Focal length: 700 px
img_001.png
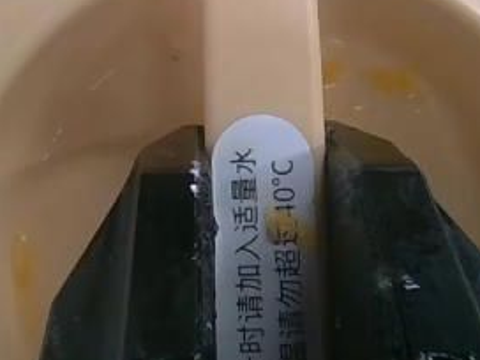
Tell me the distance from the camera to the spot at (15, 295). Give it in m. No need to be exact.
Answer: 0.10
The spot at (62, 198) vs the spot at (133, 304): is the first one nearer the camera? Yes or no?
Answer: no
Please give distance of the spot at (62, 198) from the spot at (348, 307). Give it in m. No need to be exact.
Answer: 0.05
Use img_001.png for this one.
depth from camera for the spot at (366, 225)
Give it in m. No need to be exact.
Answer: 0.07
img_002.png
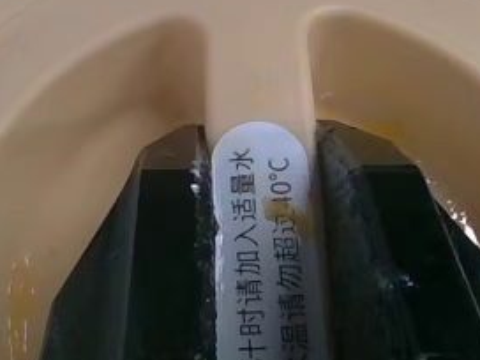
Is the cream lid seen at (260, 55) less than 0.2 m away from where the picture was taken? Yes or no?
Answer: yes
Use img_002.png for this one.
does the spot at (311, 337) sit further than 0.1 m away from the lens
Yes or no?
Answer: no
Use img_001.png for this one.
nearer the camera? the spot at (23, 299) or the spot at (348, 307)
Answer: spot at (348, 307)
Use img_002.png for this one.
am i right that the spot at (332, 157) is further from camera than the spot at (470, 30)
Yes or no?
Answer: no
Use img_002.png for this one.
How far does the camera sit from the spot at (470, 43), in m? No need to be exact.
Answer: 0.11
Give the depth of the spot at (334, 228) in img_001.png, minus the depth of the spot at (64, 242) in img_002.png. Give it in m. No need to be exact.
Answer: -0.03
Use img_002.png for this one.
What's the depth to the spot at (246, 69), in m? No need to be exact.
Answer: 0.10
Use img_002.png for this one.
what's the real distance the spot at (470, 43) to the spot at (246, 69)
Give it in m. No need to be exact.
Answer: 0.04
